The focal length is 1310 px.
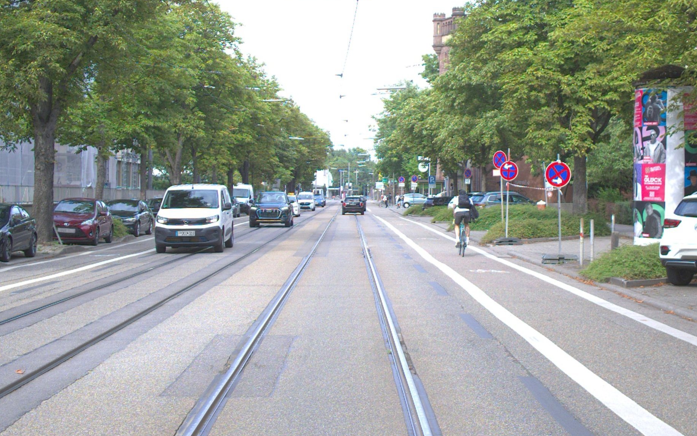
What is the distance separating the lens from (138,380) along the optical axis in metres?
10.5

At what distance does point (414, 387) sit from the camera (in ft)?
34.7

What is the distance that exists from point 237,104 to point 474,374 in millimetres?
68056

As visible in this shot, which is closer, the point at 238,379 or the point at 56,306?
the point at 238,379

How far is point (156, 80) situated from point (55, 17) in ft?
45.2

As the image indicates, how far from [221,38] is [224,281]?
44.5 metres

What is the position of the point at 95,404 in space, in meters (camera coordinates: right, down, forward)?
(-1.81, 1.32, 9.32)

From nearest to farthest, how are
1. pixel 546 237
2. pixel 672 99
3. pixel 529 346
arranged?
pixel 529 346, pixel 672 99, pixel 546 237

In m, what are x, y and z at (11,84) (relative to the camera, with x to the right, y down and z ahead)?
(-8.87, -3.48, 34.33)

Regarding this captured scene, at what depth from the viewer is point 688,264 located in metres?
21.7

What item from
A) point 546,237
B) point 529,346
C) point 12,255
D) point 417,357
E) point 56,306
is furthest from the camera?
point 546,237

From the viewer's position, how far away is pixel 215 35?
66.4 m

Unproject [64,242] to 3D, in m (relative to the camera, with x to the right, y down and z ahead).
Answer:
(-8.15, 0.69, 37.39)

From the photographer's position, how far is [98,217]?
41.3 m

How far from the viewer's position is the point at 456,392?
1014 cm

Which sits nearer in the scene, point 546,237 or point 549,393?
point 549,393

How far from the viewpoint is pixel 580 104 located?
4180cm

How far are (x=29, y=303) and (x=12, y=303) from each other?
0.24m

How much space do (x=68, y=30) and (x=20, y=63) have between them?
5.84 feet

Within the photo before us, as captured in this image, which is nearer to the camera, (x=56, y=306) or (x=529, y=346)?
(x=529, y=346)

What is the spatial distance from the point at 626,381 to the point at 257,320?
18.9 ft

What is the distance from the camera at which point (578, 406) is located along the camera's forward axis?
963 centimetres

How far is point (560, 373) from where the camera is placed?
1142 centimetres
